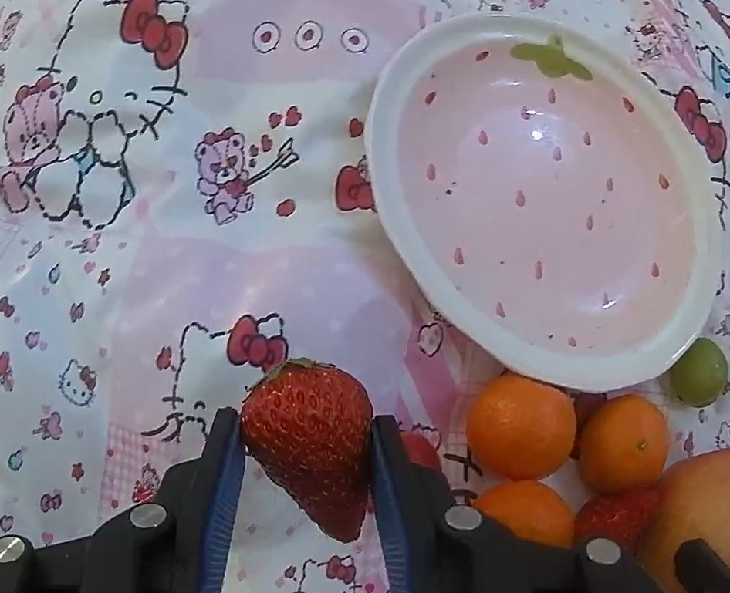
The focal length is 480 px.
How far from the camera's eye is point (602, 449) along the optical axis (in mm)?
173

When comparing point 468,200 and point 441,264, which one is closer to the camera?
point 441,264

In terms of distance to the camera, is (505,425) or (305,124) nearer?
(505,425)

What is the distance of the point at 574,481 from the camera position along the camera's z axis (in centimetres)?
18.5

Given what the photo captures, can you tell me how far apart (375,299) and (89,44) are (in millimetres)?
198

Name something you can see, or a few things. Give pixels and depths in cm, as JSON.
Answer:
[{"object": "pink strawberry-shaped plate", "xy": [548, 198], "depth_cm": 22.7}, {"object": "pink Hello Kitty tablecloth", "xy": [116, 136], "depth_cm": 19.8}, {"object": "red strawberry", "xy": [310, 443], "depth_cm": 10.4}]

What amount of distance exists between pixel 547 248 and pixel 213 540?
199mm

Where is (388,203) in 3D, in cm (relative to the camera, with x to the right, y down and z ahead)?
(1.0, -3.7, 18.8)

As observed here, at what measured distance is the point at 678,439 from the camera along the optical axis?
0.196 metres

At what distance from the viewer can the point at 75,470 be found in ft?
0.515

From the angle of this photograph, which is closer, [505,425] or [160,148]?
[505,425]

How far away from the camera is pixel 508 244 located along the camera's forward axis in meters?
0.219

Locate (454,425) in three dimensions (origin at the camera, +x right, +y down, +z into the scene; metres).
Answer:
(0.038, 0.054, 0.194)

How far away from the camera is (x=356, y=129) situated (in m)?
0.215

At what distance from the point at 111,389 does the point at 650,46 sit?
0.363 meters

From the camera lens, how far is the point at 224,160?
20.9cm

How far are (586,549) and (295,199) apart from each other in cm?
17.9

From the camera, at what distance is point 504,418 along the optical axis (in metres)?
0.168
